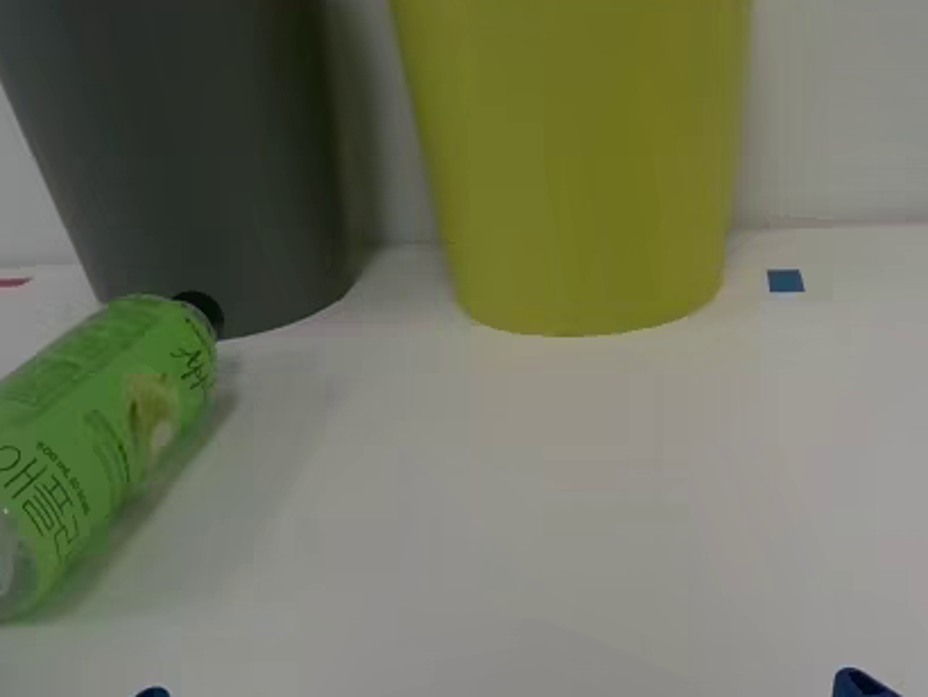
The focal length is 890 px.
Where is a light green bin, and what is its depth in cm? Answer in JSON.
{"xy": [578, 64], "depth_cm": 39.4}
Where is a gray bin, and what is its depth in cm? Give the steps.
Position in the image: (179, 87)
Endpoints: (19, 123), (334, 93)
Apparent size = √((334 - 19)² + (123 - 93)²) = 316 px
Actual size ≈ 17.0 cm
Depth = focal length × actual size / apparent size = 890 × 17.0 / 316 = 47.9 cm
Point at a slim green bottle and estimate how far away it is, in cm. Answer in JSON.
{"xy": [80, 442], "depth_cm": 30.8}
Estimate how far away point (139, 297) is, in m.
0.40
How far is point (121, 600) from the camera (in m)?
0.30
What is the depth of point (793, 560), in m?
0.29
